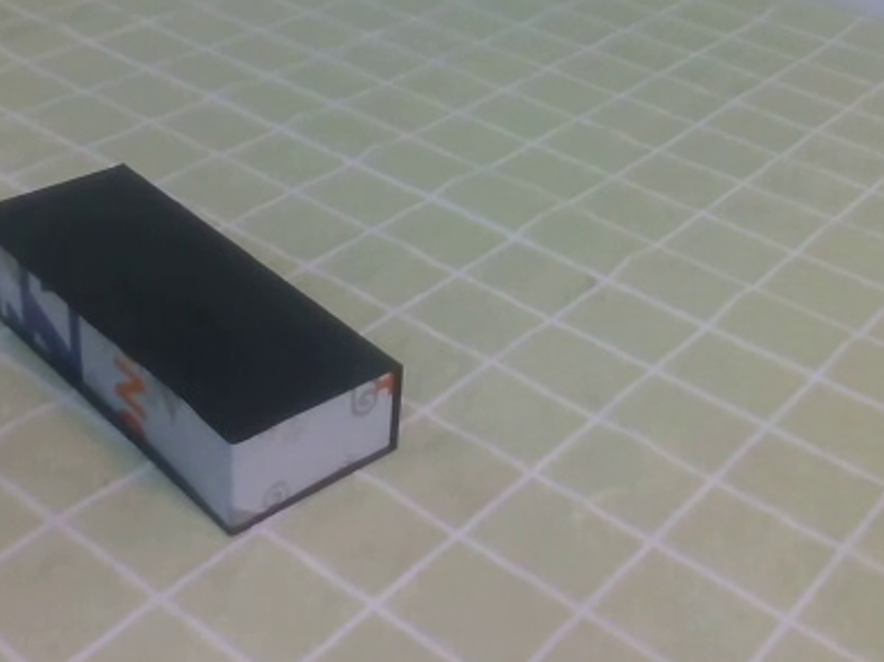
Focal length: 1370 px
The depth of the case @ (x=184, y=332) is 17.8 in.
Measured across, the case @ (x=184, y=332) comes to 2.9 in.
